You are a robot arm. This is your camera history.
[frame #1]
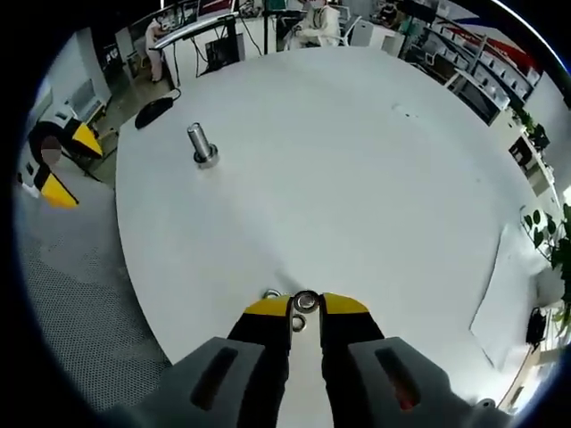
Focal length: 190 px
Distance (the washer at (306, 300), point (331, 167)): 18.2 centimetres
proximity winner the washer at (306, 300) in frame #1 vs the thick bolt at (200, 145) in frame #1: The washer
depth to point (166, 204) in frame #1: 21.4 centimetres
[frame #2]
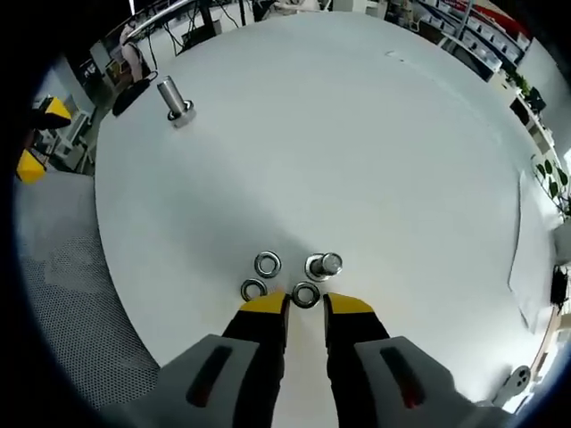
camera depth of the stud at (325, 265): 7.2 centimetres
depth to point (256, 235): 13.7 centimetres
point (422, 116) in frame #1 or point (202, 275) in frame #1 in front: Point (202, 275) in frame #1
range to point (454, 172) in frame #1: 27.2 centimetres
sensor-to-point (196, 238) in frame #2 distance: 13.6 centimetres
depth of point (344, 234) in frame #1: 20.9 centimetres
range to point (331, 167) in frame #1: 25.0 centimetres
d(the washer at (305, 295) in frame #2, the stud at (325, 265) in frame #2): 6.2 centimetres
